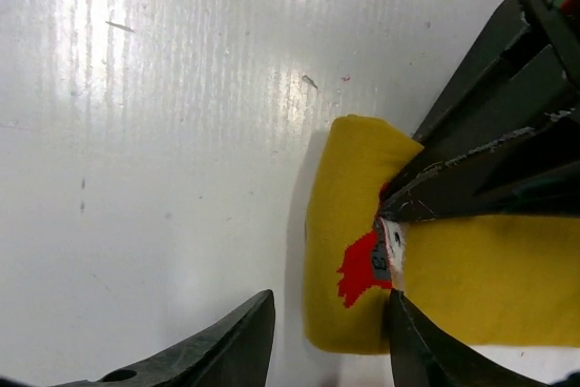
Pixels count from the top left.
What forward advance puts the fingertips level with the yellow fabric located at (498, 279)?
3.5 cm
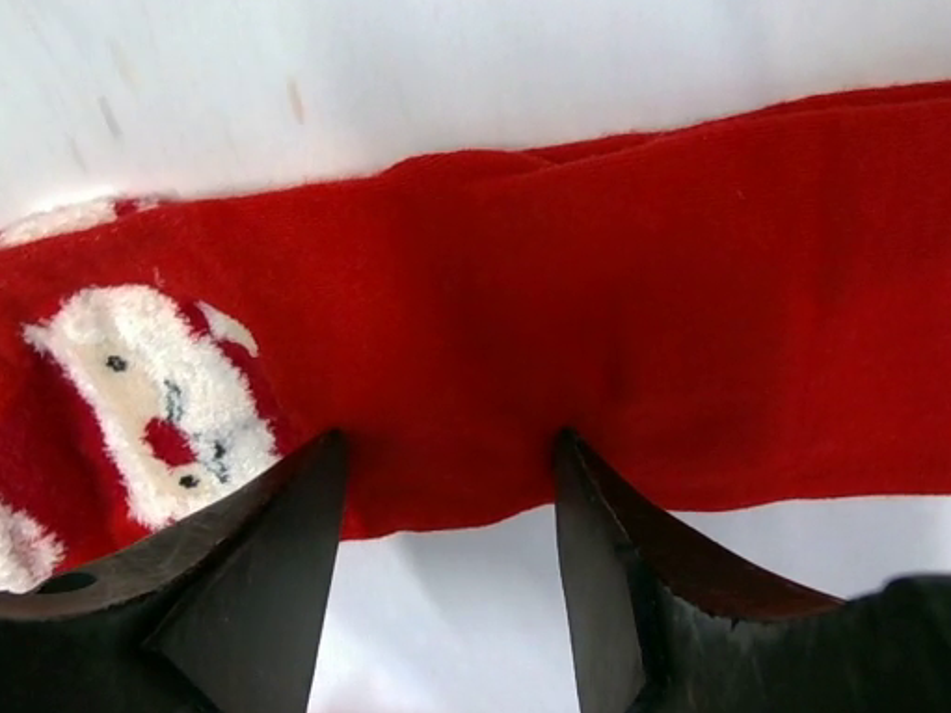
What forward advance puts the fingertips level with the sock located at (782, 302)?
0.7 cm
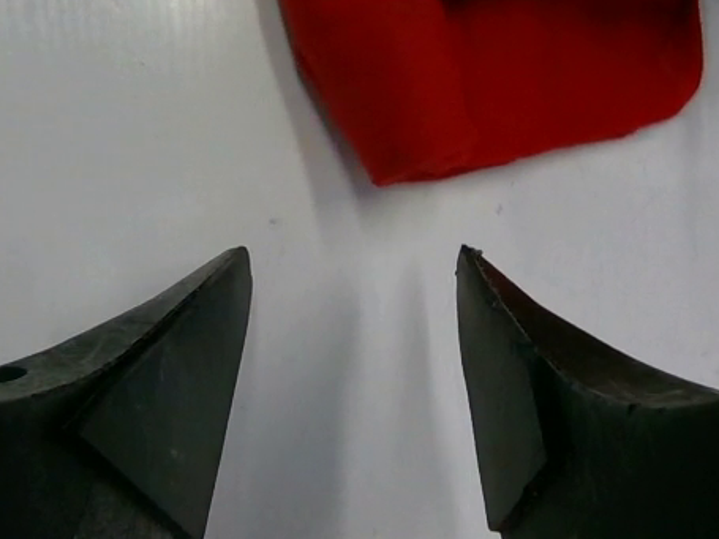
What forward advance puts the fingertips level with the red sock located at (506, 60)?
7.9 cm
